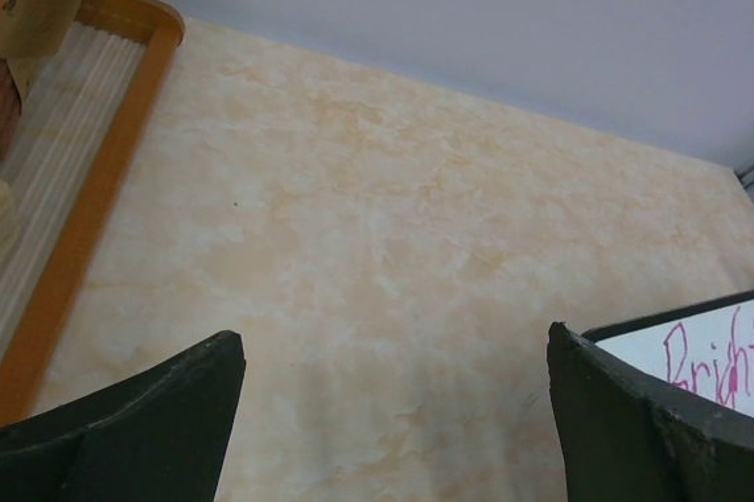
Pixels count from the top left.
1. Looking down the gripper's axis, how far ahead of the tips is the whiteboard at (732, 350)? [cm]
Approximately 6.9 centimeters.
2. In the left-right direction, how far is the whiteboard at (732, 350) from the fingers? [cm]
That's 18.6 centimeters right.
